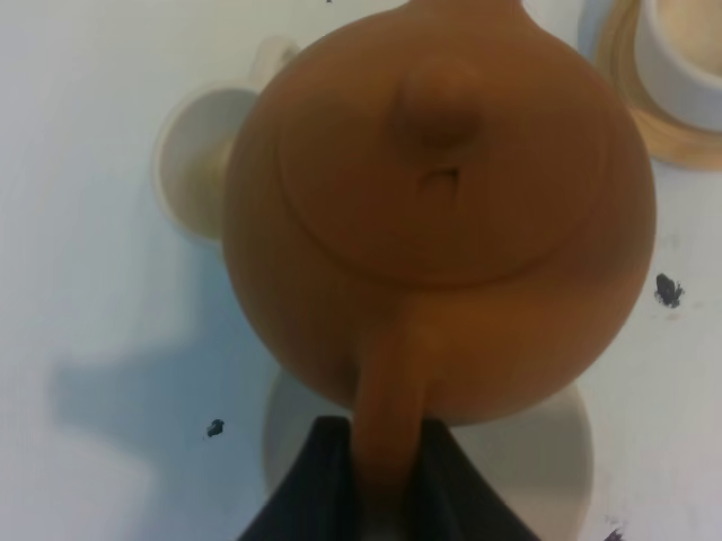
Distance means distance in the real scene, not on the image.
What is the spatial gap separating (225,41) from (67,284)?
11.7cm

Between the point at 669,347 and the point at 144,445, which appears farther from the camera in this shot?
the point at 144,445

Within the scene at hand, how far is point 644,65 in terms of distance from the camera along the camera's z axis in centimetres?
20.7

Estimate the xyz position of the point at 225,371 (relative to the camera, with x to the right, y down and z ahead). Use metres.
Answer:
(-0.053, 0.036, 0.257)

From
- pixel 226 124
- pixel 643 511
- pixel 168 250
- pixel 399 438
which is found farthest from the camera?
pixel 168 250

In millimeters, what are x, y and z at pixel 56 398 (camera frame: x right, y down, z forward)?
(-125, 50, 278)

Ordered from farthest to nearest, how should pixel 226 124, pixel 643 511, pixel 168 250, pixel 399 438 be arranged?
pixel 168 250
pixel 226 124
pixel 643 511
pixel 399 438

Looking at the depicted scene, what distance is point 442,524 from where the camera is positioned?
0.286 ft

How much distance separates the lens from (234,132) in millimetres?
244

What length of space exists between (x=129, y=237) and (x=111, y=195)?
0.064 feet

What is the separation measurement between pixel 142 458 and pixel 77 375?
0.144ft

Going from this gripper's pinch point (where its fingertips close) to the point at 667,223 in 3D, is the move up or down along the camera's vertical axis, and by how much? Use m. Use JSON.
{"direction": "up", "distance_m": 0.046}

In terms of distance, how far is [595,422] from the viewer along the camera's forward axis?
0.713 ft

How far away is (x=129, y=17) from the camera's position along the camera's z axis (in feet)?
0.93

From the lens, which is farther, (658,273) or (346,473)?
(658,273)

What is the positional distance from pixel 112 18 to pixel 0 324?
136mm

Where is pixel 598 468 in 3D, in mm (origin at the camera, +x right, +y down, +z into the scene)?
(72, 61, 216)

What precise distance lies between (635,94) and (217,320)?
0.17 metres

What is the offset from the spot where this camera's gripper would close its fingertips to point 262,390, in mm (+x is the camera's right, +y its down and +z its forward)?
(-42, 13, 128)

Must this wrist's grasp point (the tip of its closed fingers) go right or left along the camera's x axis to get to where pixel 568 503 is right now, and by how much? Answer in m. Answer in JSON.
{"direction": "right", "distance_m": 0.058}

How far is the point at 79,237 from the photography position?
282 mm

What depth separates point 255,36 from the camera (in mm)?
266

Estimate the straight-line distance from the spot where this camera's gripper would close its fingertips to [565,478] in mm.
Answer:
110

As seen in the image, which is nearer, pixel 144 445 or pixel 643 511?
pixel 643 511

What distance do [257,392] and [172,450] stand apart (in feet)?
0.14

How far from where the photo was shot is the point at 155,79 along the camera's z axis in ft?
0.91

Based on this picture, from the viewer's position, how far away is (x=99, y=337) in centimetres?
27.5
